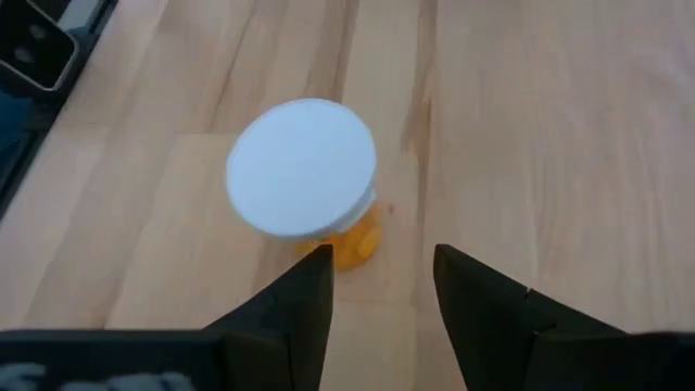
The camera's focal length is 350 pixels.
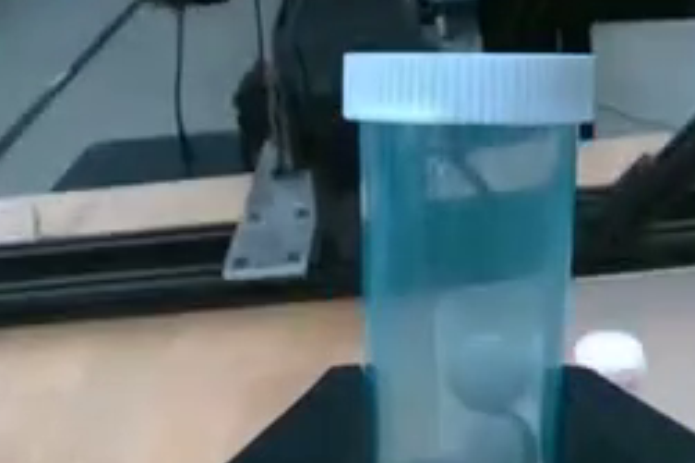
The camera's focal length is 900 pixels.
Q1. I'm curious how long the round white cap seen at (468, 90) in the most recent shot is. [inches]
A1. Estimated 1.0 inches.

